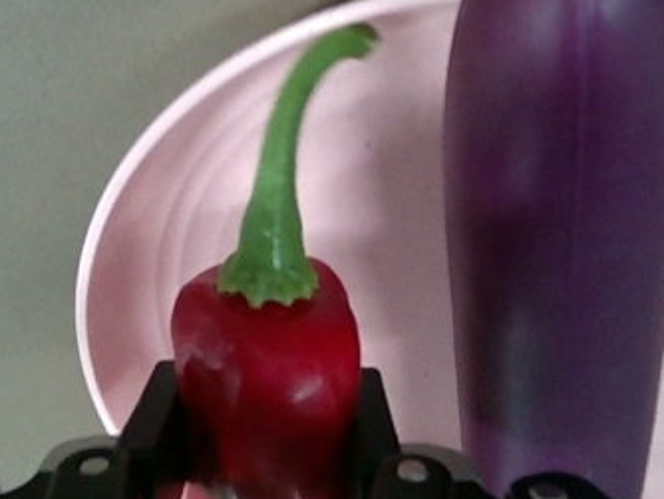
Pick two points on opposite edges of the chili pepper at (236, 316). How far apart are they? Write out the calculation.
True size ≈ 3.2 cm
Edge pixels: (171, 314), (354, 322)
Apparent size = √((354 - 171)² + (322 - 314)²) = 183 px
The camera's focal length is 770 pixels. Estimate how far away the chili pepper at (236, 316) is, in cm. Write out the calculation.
Distance from the camera = focal length × true size / apparent size = 770 × 3.2 / 183 = 13.5 cm
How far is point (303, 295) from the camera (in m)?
0.131
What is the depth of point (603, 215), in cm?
11.2
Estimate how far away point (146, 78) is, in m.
0.179
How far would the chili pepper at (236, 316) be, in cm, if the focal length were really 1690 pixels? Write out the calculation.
Distance from the camera = focal length × true size / apparent size = 1690 × 3.2 / 183 = 29.6 cm
